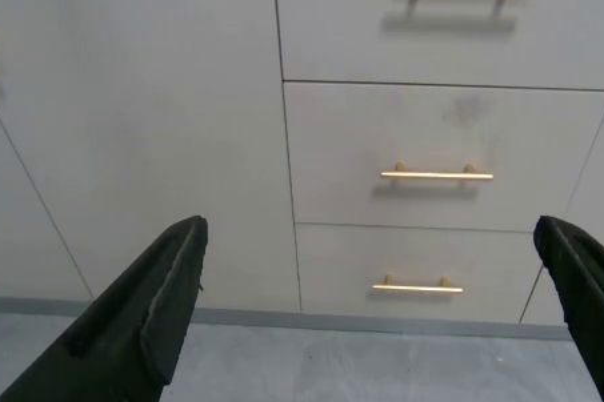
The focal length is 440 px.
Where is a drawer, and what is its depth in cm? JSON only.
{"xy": [363, 127], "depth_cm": 56.4}
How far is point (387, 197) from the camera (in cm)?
62.9
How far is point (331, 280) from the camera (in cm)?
74.0
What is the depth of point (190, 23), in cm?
49.7
